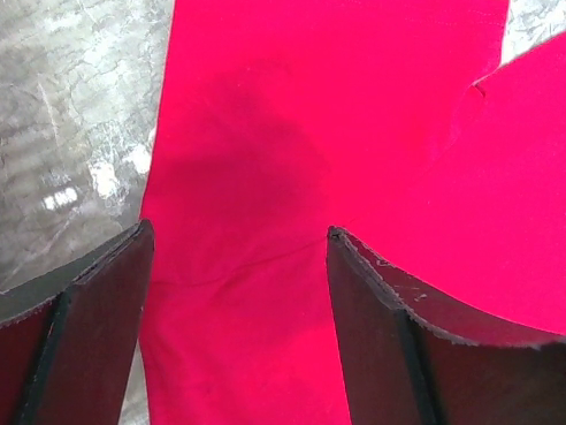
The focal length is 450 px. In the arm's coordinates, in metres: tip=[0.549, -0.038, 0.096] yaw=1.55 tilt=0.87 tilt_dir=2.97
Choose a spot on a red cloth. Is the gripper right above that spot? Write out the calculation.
Red cloth: at (322, 69)
Where the gripper would land: (218, 212)
Gap right in the picture ≈ 0.051 m
Gap up in the picture ≈ 0.073 m
Picture right, in the arm's axes = (cos(yaw), sin(yaw)) = (cos(1.55), sin(1.55)) = (0.021, 1.000)
Picture up, in the arm's axes = (-sin(yaw), cos(yaw)) = (-1.000, 0.021)
Move = gap right · picture right + gap up · picture up = 0.051 · (0.021, 1.000) + 0.073 · (-1.000, 0.021) = (-0.072, 0.053) m
Target = tip + move = (0.549, -0.038) + (-0.072, 0.053) = (0.477, 0.015) m
Length of the move = √((-0.072)² + 0.053²) = 0.089 m
Lined up (within 0.02 m)? 0.089 ≥ 0.02, so no
